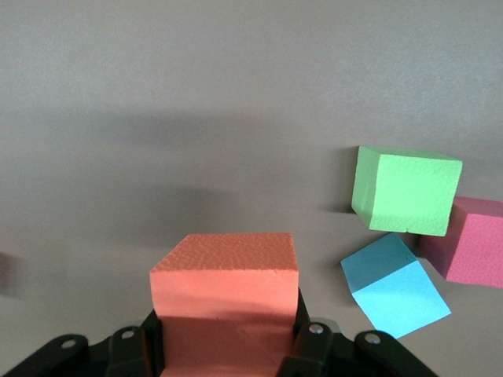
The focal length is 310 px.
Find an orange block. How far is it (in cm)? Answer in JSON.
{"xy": [224, 287], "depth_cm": 11.8}
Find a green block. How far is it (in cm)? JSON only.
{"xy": [404, 189], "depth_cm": 22.8}
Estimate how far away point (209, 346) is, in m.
0.123
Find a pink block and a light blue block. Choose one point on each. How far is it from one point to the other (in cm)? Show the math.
Pink block: pixel (473, 241), depth ≈ 23.2 cm
Light blue block: pixel (392, 285), depth ≈ 25.2 cm
Difference across the image ≈ 6.7 cm
Depth difference = 25.2 - 23.2 = 2.0 cm
Straight-line distance = √(difference across the image² + depth difference²) = √(6.7² + 2.0²) = 7.0 cm
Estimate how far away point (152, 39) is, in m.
0.276
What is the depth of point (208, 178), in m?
0.305
